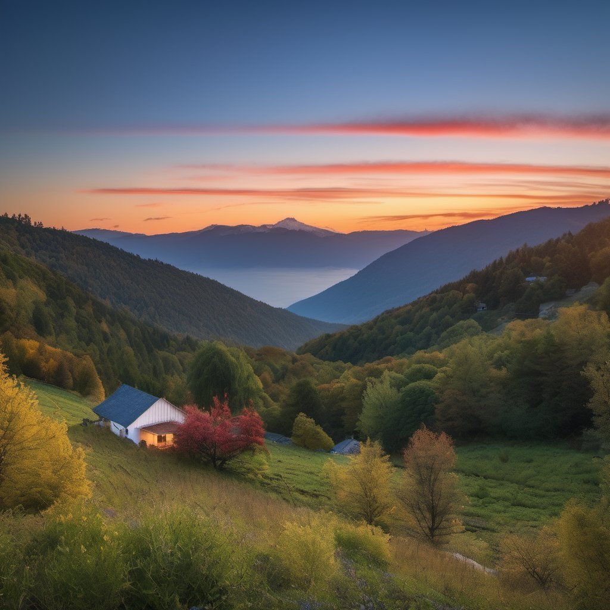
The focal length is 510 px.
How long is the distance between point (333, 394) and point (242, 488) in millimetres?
46373

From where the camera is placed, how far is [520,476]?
3806cm

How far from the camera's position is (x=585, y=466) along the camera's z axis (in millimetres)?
36094

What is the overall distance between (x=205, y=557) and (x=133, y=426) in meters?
30.8

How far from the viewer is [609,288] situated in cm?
6869

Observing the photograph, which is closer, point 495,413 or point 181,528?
point 181,528

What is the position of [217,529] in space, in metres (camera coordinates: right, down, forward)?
(-2.01, 5.15, 11.64)

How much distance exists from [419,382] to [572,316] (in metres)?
18.0

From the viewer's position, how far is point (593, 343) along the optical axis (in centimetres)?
4538

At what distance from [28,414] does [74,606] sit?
8.70 m

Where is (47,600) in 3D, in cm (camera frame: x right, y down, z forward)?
(-488, 560, 965)

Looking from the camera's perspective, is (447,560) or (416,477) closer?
(447,560)

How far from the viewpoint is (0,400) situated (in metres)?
16.6

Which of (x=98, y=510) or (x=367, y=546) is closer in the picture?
(x=98, y=510)

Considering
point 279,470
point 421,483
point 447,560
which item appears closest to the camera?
point 447,560

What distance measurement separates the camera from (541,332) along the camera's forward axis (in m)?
55.1

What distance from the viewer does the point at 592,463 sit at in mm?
35969

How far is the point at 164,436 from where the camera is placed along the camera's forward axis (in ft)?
131

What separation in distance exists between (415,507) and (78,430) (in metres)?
24.8

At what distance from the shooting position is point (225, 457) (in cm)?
3569

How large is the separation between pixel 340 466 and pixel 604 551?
1534cm

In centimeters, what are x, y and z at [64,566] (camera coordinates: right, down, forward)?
(-470, 510, 993)

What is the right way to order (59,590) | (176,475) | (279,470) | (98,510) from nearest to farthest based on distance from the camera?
(59,590), (98,510), (176,475), (279,470)
